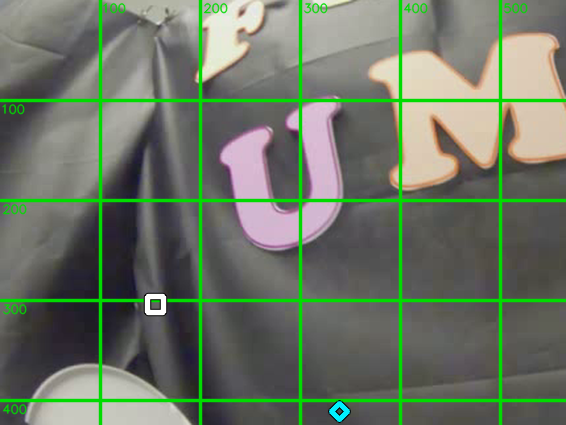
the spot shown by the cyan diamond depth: 635 mm
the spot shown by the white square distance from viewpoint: 931 mm
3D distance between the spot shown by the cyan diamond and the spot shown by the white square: 512 mm
